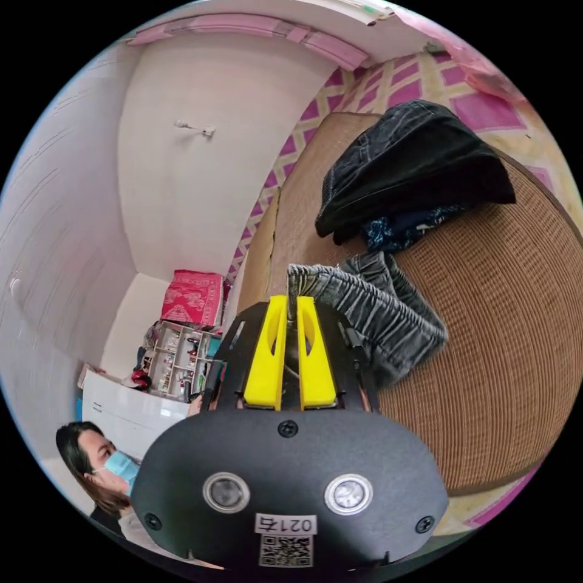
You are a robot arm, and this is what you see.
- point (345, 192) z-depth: 33.9 centimeters
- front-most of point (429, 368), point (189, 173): Point (429, 368)
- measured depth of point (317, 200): 75.7 centimeters
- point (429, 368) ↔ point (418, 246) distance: 22.0 centimeters
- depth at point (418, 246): 27.2 centimeters
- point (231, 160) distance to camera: 150.6 centimeters
